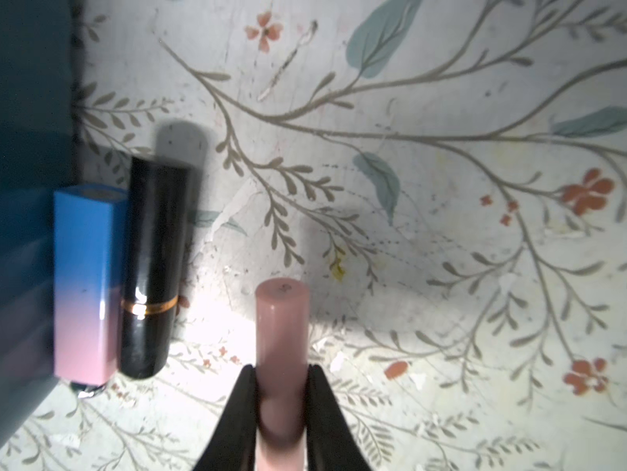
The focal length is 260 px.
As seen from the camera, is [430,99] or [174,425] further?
[174,425]

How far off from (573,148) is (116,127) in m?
0.16

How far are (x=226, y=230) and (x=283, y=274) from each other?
29 mm

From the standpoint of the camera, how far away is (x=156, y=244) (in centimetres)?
8.4

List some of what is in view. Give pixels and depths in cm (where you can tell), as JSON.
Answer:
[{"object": "blue-to-pink square lipstick", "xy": [83, 285], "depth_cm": 8.4}, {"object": "pink lipstick", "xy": [281, 322]}, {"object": "black lipstick", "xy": [155, 265], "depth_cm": 8.6}]

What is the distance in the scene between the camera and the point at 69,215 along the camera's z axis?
0.08m

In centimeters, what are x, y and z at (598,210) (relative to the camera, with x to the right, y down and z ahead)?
(10.3, -0.9, 10.8)

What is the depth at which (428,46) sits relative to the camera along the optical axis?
0.09 m

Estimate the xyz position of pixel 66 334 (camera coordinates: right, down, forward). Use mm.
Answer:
(-91, 34, 88)

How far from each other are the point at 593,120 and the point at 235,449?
0.14 metres

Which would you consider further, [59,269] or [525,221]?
[525,221]

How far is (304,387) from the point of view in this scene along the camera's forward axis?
81mm

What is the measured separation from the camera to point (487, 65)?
0.303 ft

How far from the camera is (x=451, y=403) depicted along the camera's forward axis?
129 mm

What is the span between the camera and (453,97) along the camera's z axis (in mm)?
94

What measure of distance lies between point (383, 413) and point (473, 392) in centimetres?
4.1

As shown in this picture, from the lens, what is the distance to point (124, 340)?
3.63 inches

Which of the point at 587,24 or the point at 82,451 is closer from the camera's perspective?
the point at 587,24
